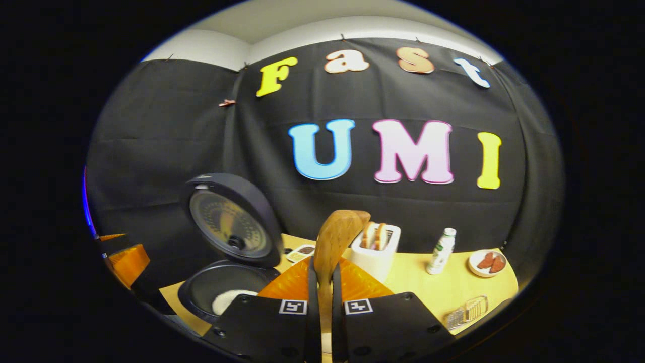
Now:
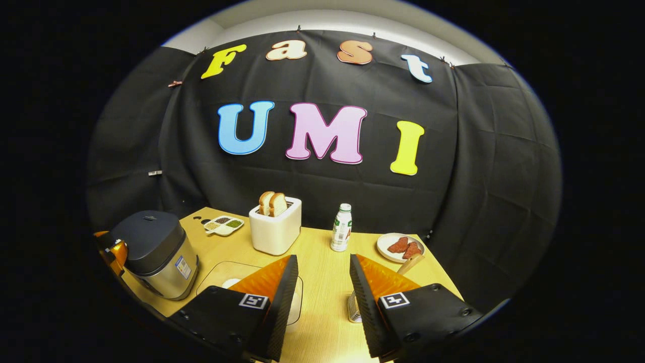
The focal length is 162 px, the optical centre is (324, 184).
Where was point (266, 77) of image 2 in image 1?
[335, 93]
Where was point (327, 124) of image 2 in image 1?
[415, 142]
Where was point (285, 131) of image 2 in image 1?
[370, 152]
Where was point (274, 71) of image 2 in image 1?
[342, 85]
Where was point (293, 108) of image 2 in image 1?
[376, 126]
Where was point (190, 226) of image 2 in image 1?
hidden
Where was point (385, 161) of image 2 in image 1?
[472, 177]
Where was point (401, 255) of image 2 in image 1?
[488, 270]
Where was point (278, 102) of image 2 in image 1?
[357, 120]
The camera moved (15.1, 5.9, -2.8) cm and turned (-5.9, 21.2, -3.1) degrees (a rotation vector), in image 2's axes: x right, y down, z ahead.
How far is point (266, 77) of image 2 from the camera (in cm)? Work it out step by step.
In image 1: (335, 93)
Lens distortion: too large to triangulate
Depth by eye ≈ 62.7 cm
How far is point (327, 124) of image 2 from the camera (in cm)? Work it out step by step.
In image 1: (415, 142)
Lens distortion: too large to triangulate
Depth by eye ≈ 71.4 cm
